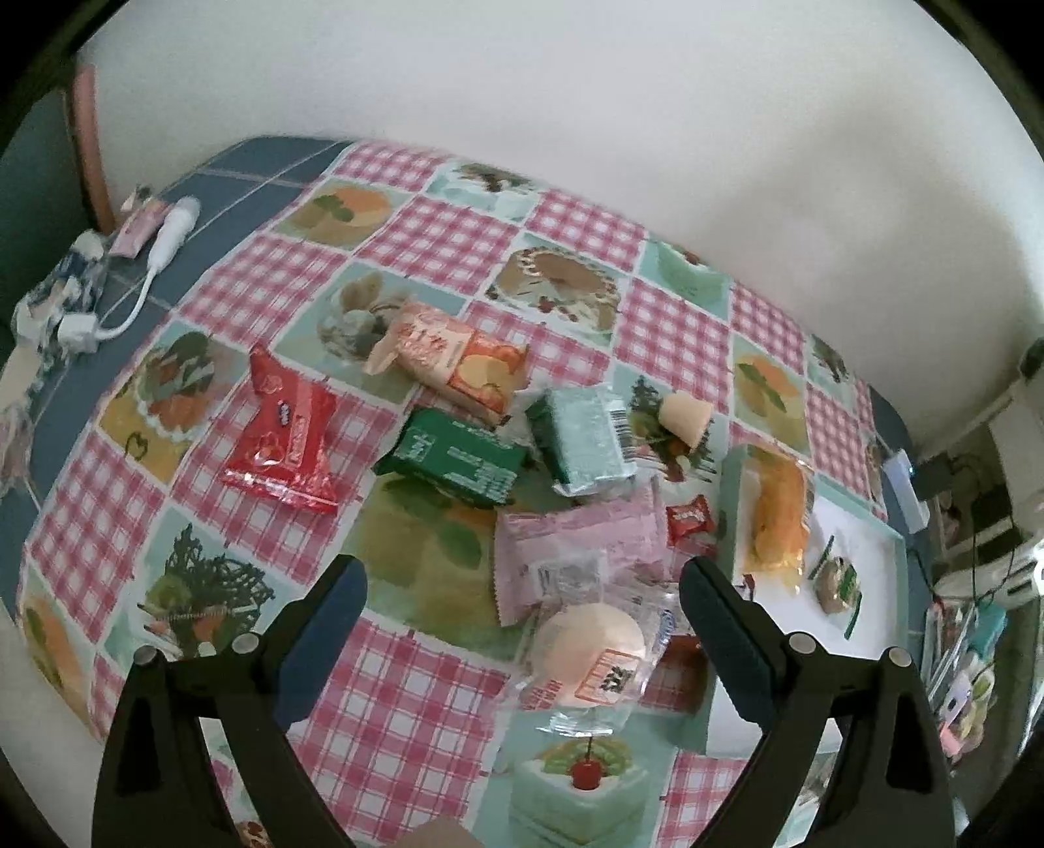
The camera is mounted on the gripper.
how long the dark green rectangular packet near (453, 464) in real life
Round it. Reply in plain English.

Tip to tip, the dark green rectangular packet near (453, 464) measures about 7 cm.

How wide is the dark green rectangular packet near (453, 464), for grasping purposes? Round it. Reply in plain English.

For the dark green rectangular packet near (453, 464), the width is 4 cm.

How far from the camera would you say the dark green rectangular packet near (453, 464) is? Round it. Reply in plain English.

From where the picture was taken, the dark green rectangular packet near (453, 464) is about 22 cm away.

